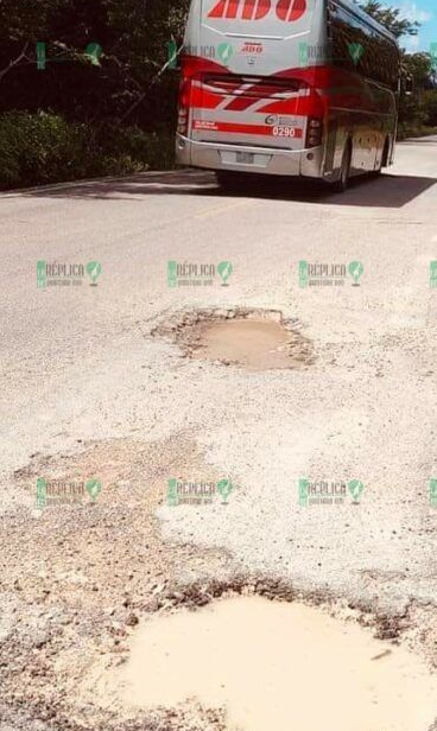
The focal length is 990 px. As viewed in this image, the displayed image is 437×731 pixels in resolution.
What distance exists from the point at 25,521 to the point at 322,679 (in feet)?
4.65

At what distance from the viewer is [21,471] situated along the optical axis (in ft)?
14.4

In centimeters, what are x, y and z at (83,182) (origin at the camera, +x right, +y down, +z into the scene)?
(-254, -345, 1853)

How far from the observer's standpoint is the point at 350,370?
6067 millimetres

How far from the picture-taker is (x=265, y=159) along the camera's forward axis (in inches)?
632

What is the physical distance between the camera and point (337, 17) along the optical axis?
16062 millimetres

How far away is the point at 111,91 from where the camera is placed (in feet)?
81.5

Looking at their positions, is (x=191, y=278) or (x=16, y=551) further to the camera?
(x=191, y=278)

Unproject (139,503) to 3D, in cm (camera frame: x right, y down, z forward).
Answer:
(-32, 56, 411)

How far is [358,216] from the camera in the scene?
14.2 m

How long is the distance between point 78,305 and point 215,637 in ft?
15.0

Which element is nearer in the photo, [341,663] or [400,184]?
[341,663]

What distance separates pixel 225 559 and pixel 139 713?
36.0 inches

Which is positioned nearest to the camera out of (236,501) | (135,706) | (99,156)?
(135,706)

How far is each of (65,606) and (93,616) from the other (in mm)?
105

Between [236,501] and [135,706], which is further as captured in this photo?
[236,501]

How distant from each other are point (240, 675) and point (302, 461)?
168 cm

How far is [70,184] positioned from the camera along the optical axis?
1785 centimetres

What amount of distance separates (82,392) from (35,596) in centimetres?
217

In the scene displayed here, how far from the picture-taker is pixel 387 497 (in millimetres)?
4259

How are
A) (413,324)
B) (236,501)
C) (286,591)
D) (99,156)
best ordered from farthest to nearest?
1. (99,156)
2. (413,324)
3. (236,501)
4. (286,591)

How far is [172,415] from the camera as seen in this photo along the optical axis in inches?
203

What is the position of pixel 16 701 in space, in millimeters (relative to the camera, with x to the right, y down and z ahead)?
(-554, 920, 2850)
